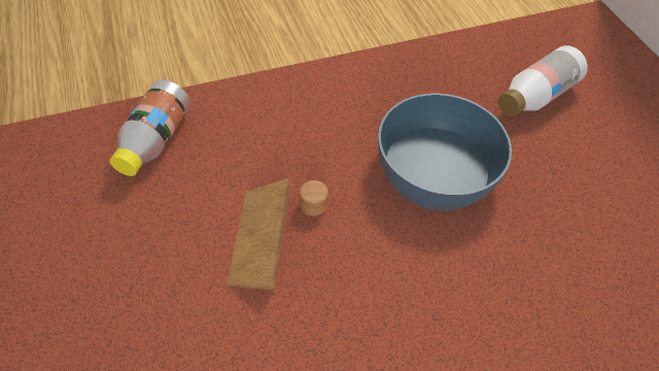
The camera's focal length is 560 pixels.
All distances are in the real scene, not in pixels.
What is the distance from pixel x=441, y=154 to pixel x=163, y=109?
319 mm

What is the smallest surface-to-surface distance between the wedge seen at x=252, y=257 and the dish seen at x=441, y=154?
101 mm

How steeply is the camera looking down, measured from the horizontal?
54°

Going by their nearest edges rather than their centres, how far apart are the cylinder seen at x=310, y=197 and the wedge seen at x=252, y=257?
13 mm

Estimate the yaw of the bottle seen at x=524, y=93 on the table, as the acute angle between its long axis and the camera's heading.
48°

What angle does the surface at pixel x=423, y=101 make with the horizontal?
84°

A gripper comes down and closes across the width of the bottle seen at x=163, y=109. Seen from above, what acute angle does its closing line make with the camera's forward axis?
73°

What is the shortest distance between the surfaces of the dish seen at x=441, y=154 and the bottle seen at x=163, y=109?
225 mm

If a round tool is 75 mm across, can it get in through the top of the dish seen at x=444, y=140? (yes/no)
Yes

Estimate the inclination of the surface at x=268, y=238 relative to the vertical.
57°

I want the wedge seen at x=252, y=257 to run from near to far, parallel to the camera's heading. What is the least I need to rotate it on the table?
2°

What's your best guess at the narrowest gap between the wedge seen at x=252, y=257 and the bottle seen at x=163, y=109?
105 mm

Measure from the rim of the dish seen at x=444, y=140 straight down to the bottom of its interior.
44 mm

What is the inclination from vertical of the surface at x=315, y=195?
90°

